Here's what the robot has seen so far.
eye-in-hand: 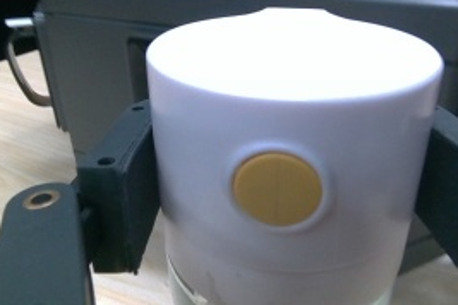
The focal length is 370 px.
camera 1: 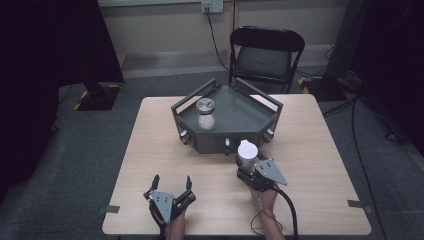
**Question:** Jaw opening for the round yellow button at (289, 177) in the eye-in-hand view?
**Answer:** 1.5 centimeters

